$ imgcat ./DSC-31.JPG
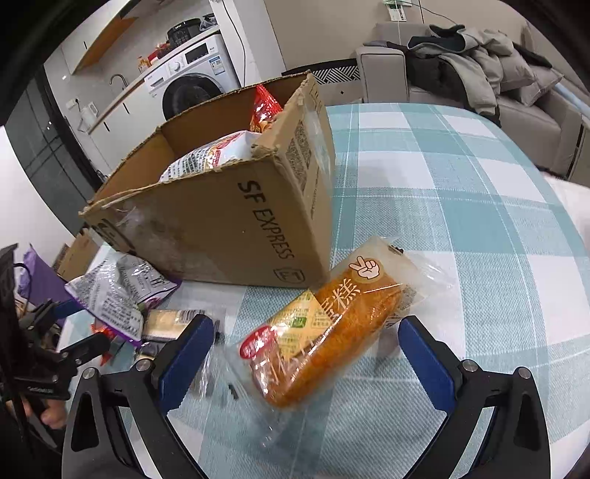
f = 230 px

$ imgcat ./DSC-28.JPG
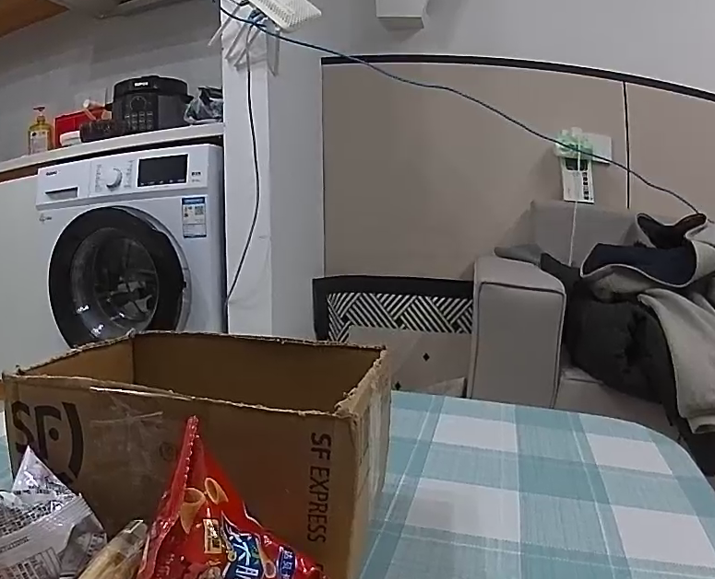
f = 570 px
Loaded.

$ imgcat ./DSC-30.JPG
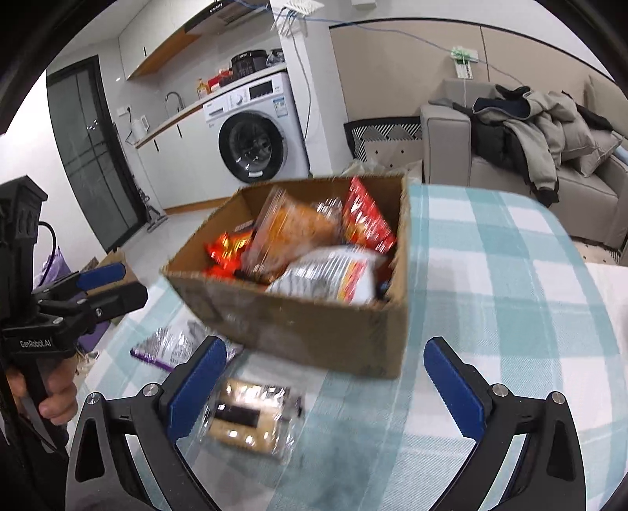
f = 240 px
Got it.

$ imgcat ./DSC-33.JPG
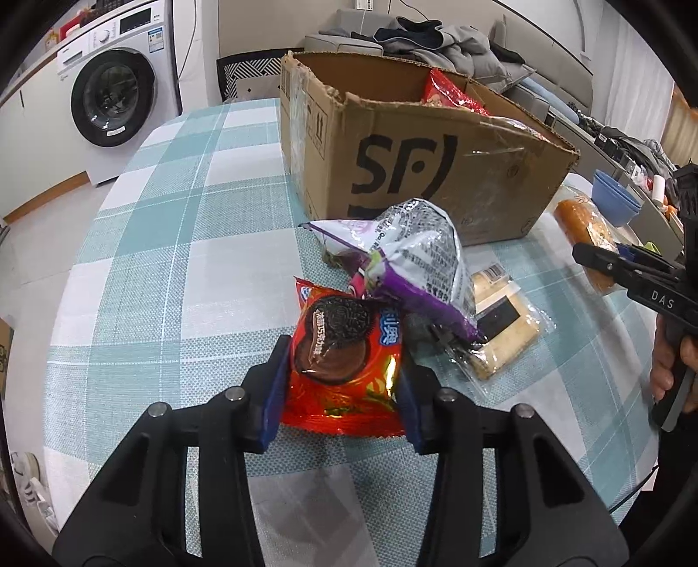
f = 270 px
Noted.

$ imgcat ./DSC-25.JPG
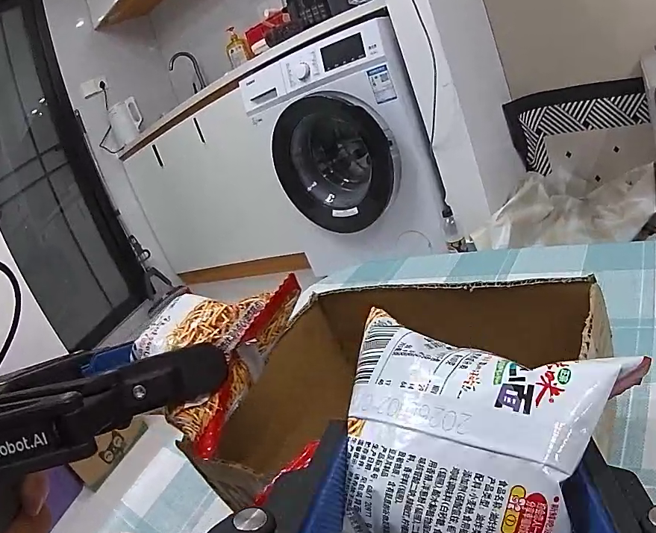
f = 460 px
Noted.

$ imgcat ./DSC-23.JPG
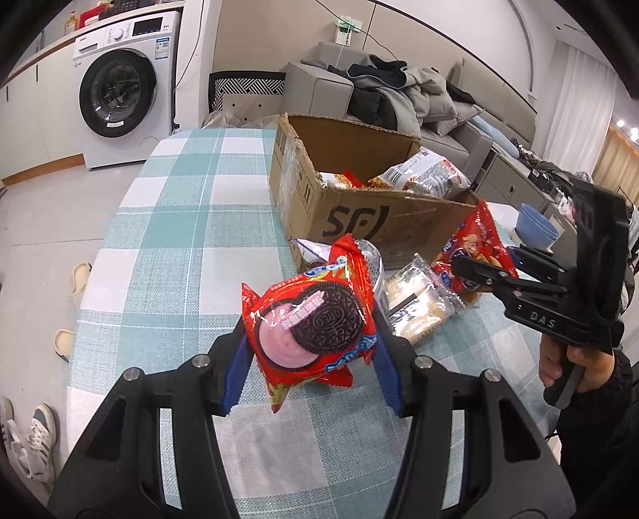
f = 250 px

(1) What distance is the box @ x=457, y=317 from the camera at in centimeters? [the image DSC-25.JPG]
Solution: 31.1 cm, roughly.
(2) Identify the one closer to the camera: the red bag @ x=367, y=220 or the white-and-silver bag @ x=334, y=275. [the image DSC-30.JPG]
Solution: I'd say the white-and-silver bag.
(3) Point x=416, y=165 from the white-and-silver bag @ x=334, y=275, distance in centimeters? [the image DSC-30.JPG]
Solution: Approximately 194.0 cm.
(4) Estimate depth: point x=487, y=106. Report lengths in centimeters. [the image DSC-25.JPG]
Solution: It's about 172.8 cm away.
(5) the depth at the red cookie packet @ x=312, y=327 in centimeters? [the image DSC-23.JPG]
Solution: Around 9.3 cm.
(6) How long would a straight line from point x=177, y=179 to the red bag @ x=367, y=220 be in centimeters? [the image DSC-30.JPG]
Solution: Just about 262.7 cm.
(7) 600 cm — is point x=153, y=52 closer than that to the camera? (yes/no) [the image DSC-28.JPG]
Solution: Yes.
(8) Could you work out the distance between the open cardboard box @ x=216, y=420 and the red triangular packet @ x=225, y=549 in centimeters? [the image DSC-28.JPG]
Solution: About 7.1 cm apart.
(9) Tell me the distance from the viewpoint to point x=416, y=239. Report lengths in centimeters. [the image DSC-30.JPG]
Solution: It's about 36.1 cm away.
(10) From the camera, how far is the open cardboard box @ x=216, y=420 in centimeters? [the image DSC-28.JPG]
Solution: Close to 27.3 cm.
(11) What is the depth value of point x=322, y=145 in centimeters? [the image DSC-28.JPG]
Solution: 242.1 cm from the camera.
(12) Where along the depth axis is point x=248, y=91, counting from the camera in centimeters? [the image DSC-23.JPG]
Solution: Estimated at 174.2 cm.
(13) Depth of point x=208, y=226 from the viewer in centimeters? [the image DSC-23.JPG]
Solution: About 32.0 cm from the camera.
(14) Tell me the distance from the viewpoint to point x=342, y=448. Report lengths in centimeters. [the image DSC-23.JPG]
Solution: The depth is 16.3 cm.
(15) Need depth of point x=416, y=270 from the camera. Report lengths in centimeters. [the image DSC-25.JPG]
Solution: Somewhere near 59.1 cm.
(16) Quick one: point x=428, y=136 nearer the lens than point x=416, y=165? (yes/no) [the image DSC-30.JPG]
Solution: Yes.
